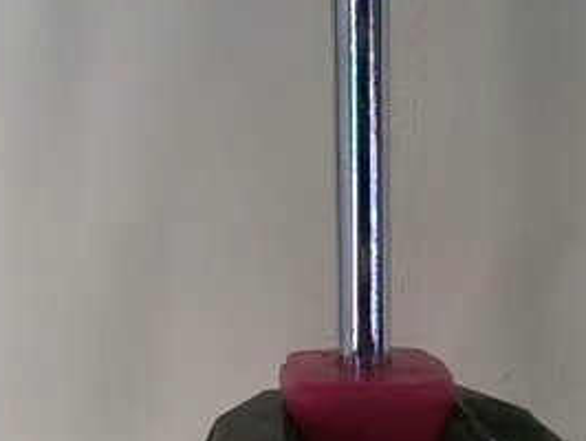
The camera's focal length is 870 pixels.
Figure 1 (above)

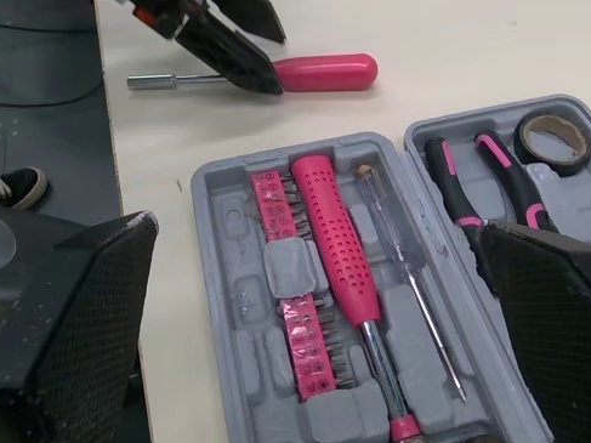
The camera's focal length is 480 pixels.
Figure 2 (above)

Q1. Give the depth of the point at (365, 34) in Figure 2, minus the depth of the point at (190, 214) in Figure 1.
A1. 203 millimetres

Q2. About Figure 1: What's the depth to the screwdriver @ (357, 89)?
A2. about 88 millimetres

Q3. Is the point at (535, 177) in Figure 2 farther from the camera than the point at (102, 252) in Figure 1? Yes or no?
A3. yes

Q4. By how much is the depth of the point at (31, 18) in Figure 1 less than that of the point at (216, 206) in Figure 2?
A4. 124 millimetres

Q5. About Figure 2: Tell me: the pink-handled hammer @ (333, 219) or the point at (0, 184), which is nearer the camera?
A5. the pink-handled hammer @ (333, 219)

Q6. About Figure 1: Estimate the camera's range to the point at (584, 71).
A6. about 132 millimetres

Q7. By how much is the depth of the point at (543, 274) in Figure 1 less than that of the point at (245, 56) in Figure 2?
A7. 154 millimetres

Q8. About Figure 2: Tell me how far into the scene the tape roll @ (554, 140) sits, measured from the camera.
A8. about 288 millimetres

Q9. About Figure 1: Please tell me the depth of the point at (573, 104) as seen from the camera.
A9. about 134 millimetres

